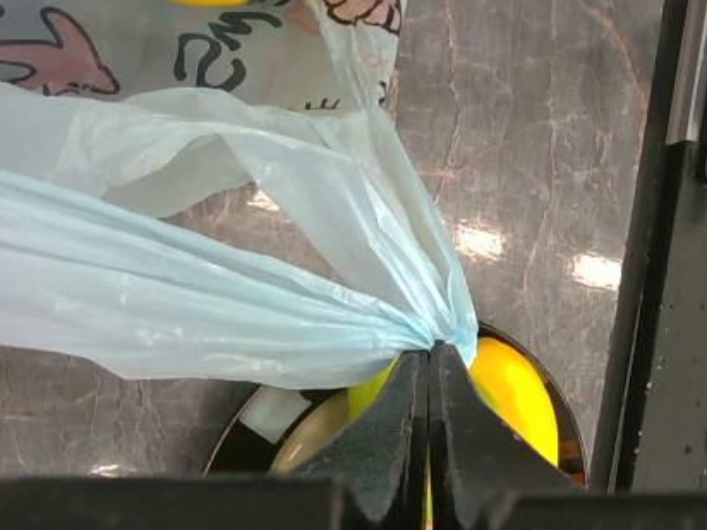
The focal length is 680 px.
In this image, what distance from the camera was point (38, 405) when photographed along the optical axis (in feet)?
1.010

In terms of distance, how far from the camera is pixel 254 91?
315mm

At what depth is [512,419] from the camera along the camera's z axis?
1.077ft

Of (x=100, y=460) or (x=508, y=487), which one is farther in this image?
(x=100, y=460)

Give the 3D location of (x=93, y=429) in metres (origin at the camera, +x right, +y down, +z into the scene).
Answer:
(-0.115, 0.074, 0.315)

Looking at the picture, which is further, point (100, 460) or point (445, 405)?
point (100, 460)

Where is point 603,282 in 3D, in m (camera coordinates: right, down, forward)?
(0.159, 0.011, 0.414)

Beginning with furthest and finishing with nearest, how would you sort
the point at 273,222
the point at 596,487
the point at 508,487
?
the point at 596,487 → the point at 273,222 → the point at 508,487

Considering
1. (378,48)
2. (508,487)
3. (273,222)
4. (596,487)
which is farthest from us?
(596,487)

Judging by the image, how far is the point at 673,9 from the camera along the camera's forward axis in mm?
440

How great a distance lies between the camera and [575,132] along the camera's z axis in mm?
407

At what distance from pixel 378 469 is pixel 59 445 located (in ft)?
0.885

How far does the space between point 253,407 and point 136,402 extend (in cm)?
5.4

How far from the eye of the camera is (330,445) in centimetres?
9.2

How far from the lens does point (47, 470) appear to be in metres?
0.309

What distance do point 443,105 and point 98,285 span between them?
255mm

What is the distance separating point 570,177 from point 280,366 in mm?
297

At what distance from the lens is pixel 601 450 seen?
0.421 meters

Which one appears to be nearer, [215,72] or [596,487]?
[215,72]

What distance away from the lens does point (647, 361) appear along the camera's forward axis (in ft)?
1.406

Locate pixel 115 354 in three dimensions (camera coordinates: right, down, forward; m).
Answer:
(-0.058, 0.022, 0.172)

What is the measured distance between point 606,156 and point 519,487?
38.3cm

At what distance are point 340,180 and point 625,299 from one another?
31.6cm
